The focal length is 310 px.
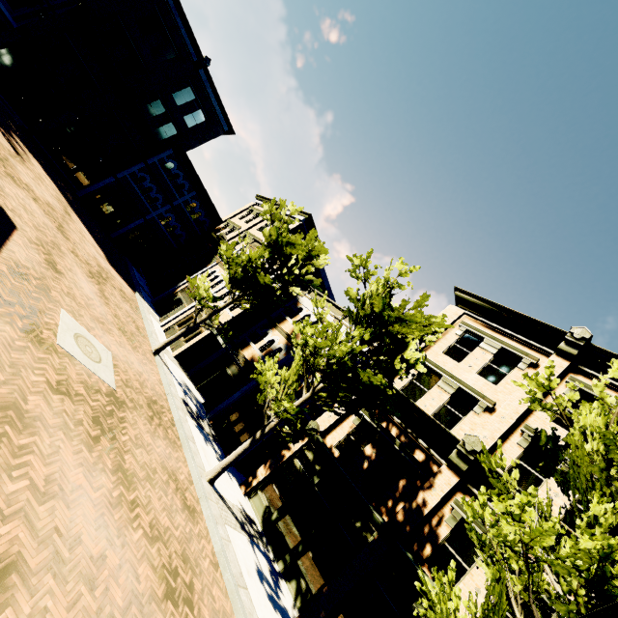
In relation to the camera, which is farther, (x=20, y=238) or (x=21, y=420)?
(x=20, y=238)

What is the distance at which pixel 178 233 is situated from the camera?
103 feet

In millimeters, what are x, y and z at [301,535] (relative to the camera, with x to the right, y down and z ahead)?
(-272, 8519, 11625)

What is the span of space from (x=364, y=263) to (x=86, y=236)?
17237mm

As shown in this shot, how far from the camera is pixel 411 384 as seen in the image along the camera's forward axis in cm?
1479

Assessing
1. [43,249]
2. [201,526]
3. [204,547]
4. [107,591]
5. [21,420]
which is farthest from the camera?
[43,249]

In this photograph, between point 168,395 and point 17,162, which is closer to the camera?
point 168,395

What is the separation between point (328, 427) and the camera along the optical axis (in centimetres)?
1431

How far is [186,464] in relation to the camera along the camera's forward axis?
1002 centimetres

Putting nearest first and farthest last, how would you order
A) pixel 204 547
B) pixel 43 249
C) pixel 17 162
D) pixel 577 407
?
pixel 204 547
pixel 43 249
pixel 577 407
pixel 17 162

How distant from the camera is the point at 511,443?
11.7 m

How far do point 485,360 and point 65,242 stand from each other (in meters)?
19.7

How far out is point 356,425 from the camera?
556 inches

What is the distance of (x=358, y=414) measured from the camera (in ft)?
37.3

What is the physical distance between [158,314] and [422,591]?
22293 mm

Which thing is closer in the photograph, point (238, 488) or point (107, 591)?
point (107, 591)

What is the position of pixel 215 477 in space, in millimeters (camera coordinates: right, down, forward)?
(-3143, 5683, 10422)

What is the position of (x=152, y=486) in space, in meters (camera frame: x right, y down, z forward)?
(-3.69, 4.17, 7.27)

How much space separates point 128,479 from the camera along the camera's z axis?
6.60 m

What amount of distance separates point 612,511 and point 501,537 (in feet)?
6.91

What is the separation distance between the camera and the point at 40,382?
598cm

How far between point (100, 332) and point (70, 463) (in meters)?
6.36

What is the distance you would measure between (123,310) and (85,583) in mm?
13240
